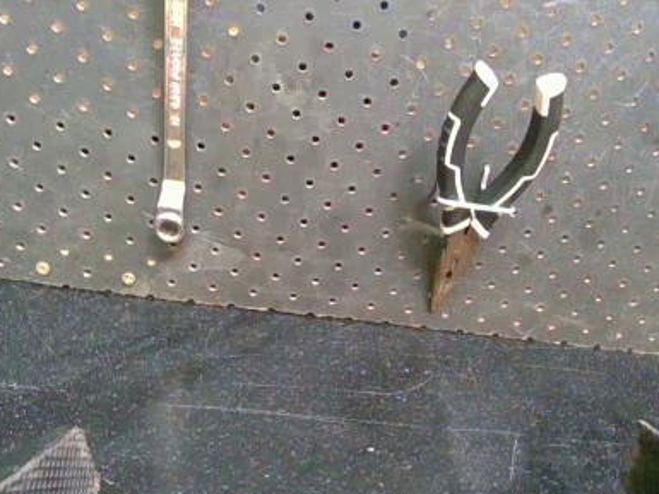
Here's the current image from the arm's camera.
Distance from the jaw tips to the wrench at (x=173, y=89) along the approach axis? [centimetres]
Projected onto the approach axis, the distance from the fingertips to the wrench at (x=173, y=89) comes to 23.4 centimetres.

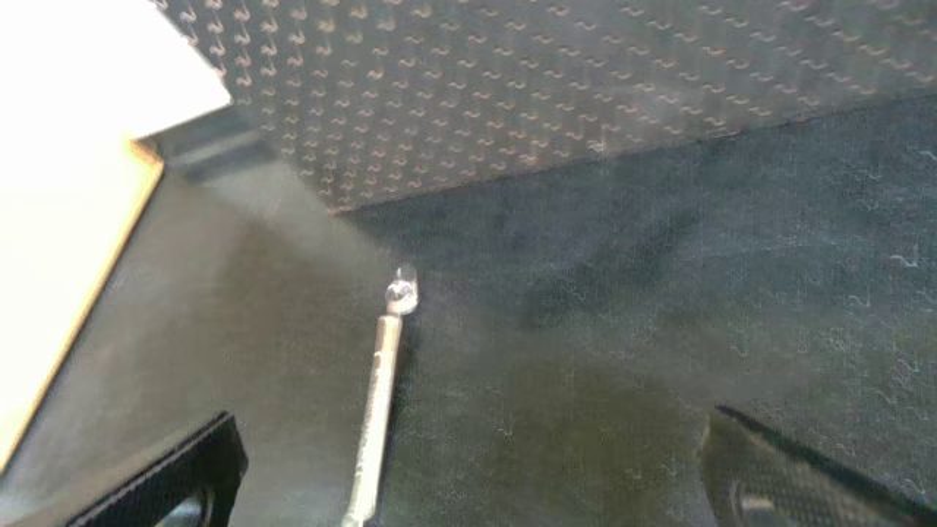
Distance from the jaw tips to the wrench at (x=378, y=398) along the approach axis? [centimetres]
Projected onto the approach axis, the distance from the fingertips to the wrench at (x=378, y=398) comes to 17.7 centimetres.

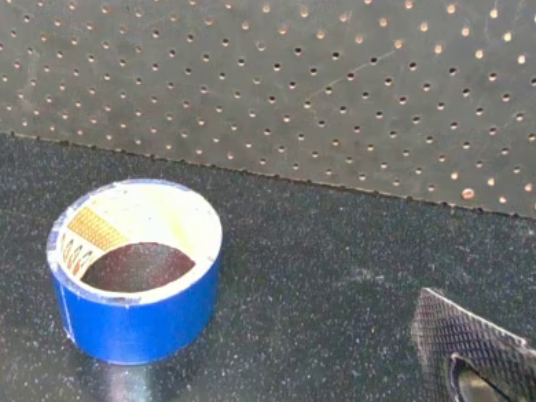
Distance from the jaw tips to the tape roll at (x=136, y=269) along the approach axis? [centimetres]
Projected onto the approach axis, the distance from the fingertips to the tape roll at (x=136, y=269) comes to 13.7 centimetres.

